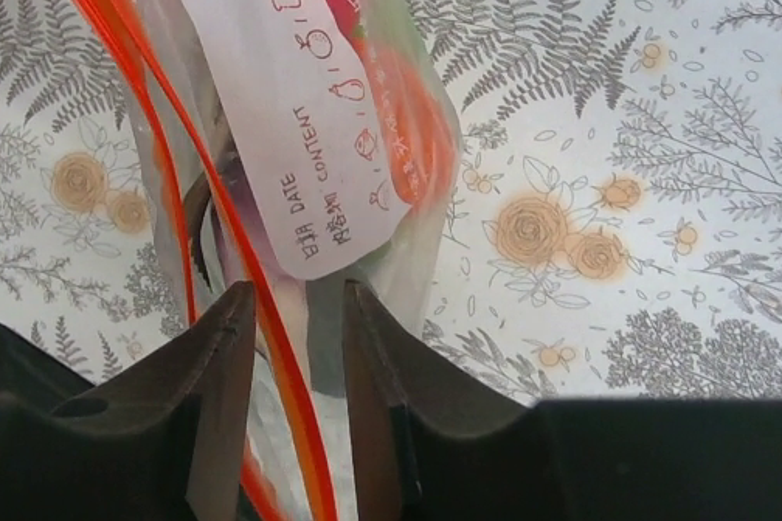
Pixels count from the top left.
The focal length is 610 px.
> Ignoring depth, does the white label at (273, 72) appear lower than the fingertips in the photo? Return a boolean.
False.
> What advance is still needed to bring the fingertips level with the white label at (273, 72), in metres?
I'd say 0.042 metres.
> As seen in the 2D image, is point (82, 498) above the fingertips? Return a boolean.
False.
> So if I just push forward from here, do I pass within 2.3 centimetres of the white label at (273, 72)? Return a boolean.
false
